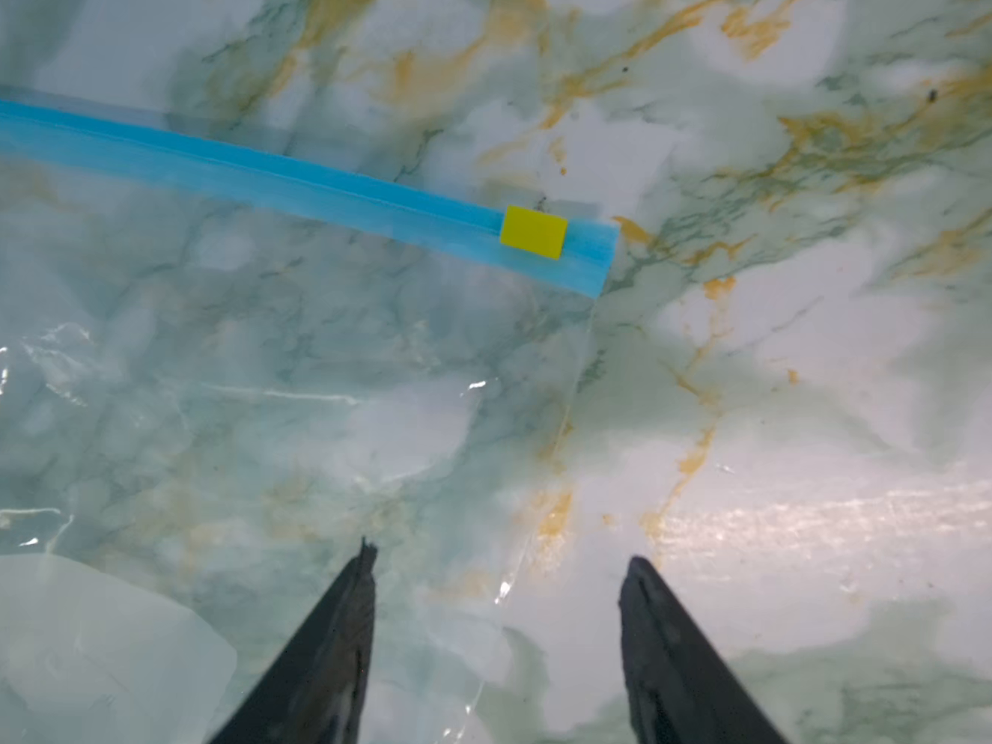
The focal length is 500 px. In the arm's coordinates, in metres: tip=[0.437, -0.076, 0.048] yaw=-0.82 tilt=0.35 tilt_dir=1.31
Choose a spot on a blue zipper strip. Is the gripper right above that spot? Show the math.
Blue zipper strip: pixel (263, 179)
Spot straight below the gripper: (516, 479)
Gap right in the picture ≈ -0.065 m
Gap up in the picture ≈ 0.073 m
Picture right, in the arm's axes = (cos(yaw), sin(yaw)) = (cos(-0.82), sin(-0.82)) = (0.682, -0.731)
Picture up, in the arm's axes = (-sin(yaw), cos(yaw)) = (0.731, 0.682)
Move = gap right × picture right + gap up × picture up = -0.065 × (0.682, -0.731) + 0.073 × (0.731, 0.682) = (0.009, 0.097) m
Target = tip + move = (0.437, -0.076) + (0.009, 0.097) = (0.446, 0.021) m
Length of the move = √(0.009² + 0.097²) = 0.097 m
Lined up (within 0.02 m)? 0.097 ≥ 0.02, so no
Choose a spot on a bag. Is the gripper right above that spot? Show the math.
Bag: pixel (173, 359)
Spot straight below the gripper: (516, 479)
Gap right in the picture ≈ -0.101 m
Gap up in the picture ≈ 0.026 m
Picture right, in the arm's axes = (cos(yaw), sin(yaw)) = (cos(-0.82), sin(-0.82)) = (0.682, -0.731)
Picture up, in the arm's axes = (-sin(yaw), cos(yaw)) = (0.731, 0.682)
Move = gap right × picture right + gap up × picture up = -0.101 × (0.682, -0.731) + 0.026 × (0.731, 0.682) = (-0.050, 0.092) m
Target = tip + move = (0.437, -0.076) + (-0.050, 0.092) = (0.387, 0.016) m
Length of the move = √((-0.050)² + 0.092²) = 0.105 m
Lined up (within 0.02 m)? 0.105 ≥ 0.02, so no
